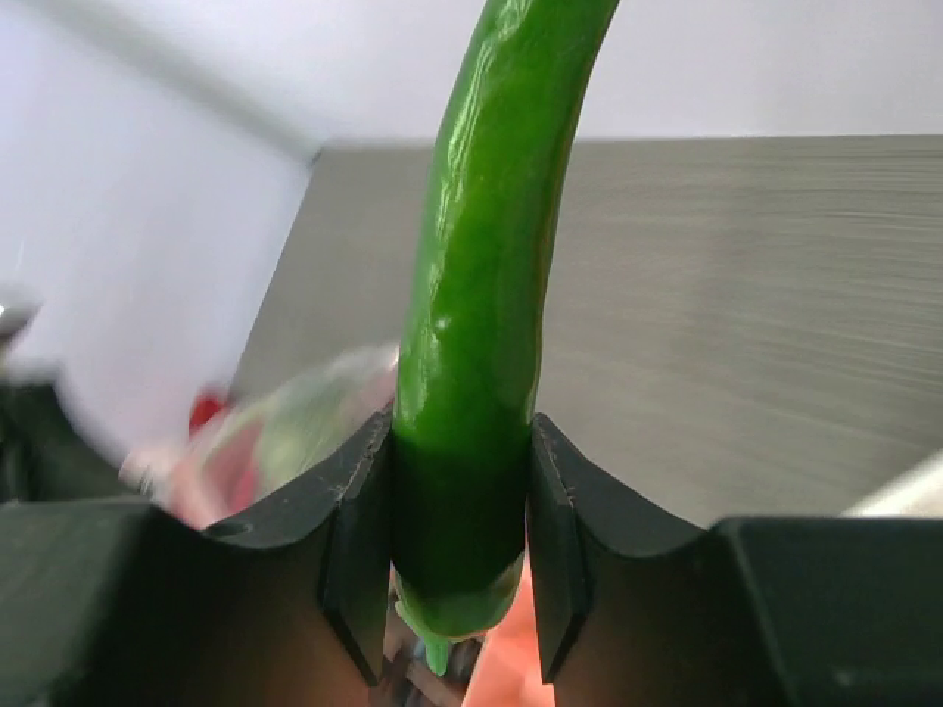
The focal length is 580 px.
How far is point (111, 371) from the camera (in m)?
0.838
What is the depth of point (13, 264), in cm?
73.1
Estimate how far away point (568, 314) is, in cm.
52.2
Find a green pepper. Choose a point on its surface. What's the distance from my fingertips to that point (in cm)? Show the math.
Where the fingertips would meet: at (462, 422), depth: about 14.9 cm
Green pepper: at (469, 346), depth: about 11.1 cm
Ahead = object depth - fingertip depth = 11.1 - 14.9 = -3.8 cm
Right of the fingertips: about 0.2 cm
Down from the fingertips: about -1.9 cm
Straight-line distance = sqrt(ahead^2 + right^2 + down^2) = sqrt((-3.8)^2 + 0.2^2 + (-1.9)^2) = 4.3 cm
